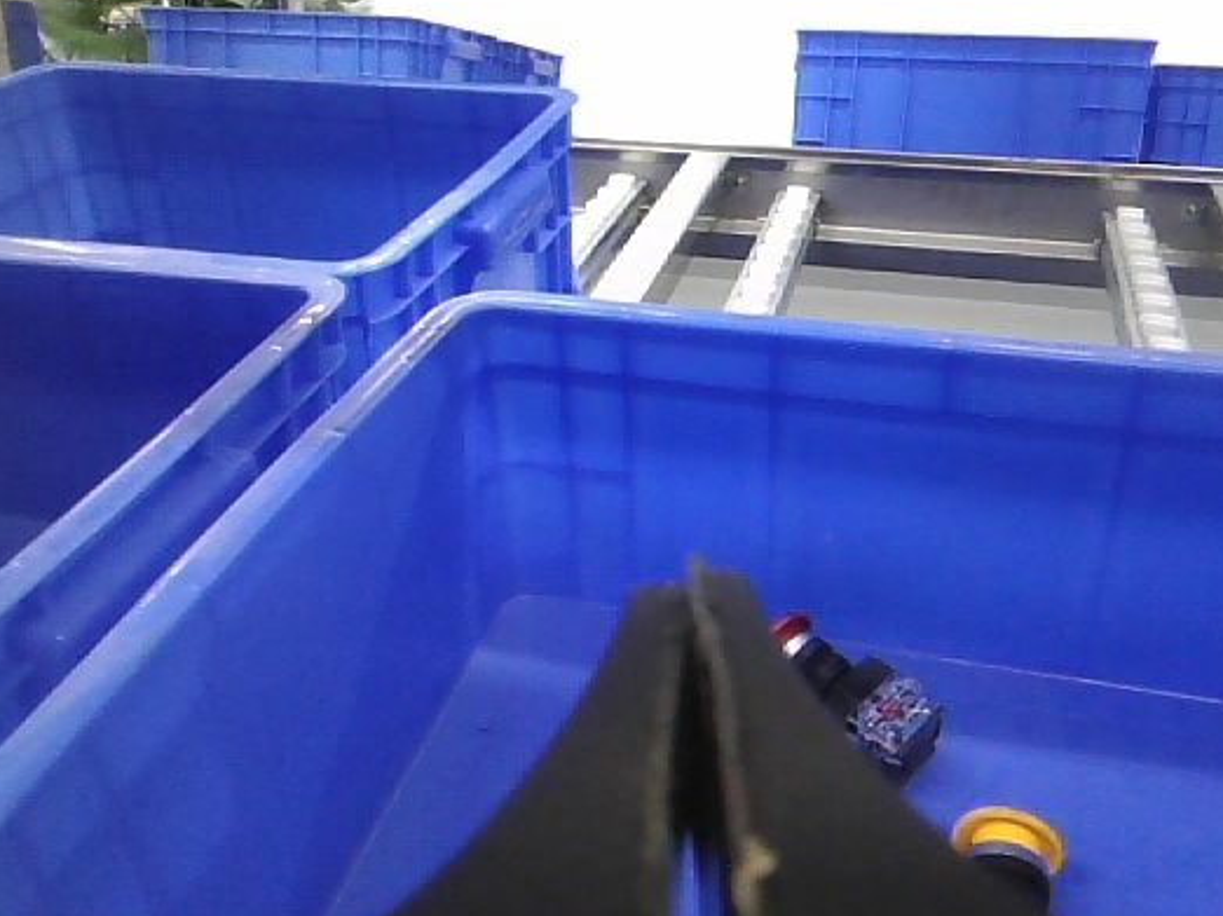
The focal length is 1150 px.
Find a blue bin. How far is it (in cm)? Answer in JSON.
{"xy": [1036, 97], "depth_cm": 140.4}
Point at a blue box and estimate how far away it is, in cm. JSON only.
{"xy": [108, 390], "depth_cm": 56.8}
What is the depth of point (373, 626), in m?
0.434
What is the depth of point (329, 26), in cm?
160.7
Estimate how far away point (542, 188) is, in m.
0.725
